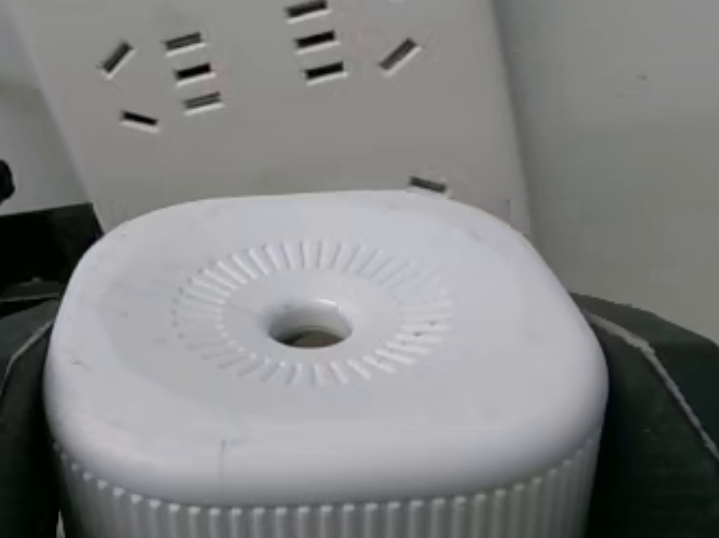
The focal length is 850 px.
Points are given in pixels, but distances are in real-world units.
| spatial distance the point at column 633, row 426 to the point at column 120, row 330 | 49 mm |
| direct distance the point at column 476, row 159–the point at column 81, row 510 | 113 mm |
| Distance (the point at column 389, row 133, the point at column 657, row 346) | 90 mm |
